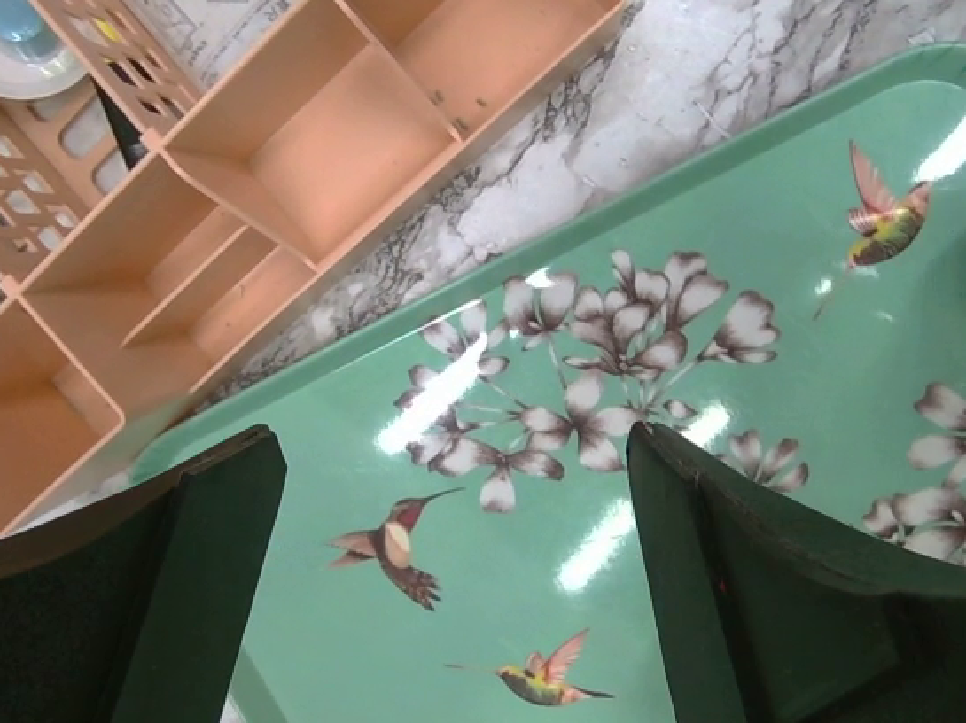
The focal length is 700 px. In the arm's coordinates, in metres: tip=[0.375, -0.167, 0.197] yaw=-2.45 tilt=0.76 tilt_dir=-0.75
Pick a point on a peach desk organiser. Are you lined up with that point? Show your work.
Peach desk organiser: at (428, 34)
Going straight down, the gripper lands at: (517, 347)
Gap right in the picture ≈ -0.039 m
Gap up in the picture ≈ 0.138 m
Picture right, in the arm's axes = (cos(yaw), sin(yaw)) = (cos(-2.45), sin(-2.45)) = (-0.770, -0.638)
Picture up, in the arm's axes = (-sin(yaw), cos(yaw)) = (0.638, -0.770)
Move = gap right · picture right + gap up · picture up = -0.039 · (-0.770, -0.638) + 0.138 · (0.638, -0.770) = (0.118, -0.081) m
New position = tip + move = (0.375, -0.167) + (0.118, -0.081) = (0.493, -0.248) m
Length of the move = √(0.118² + (-0.081)²) = 0.143 m
Lined up (within 0.02 m)? 0.143 ≥ 0.02, so no
